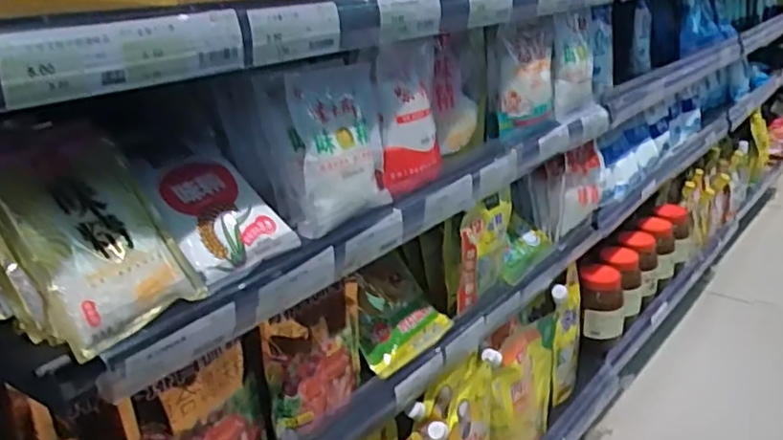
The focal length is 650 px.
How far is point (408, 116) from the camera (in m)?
0.668
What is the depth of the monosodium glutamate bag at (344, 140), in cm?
59.9
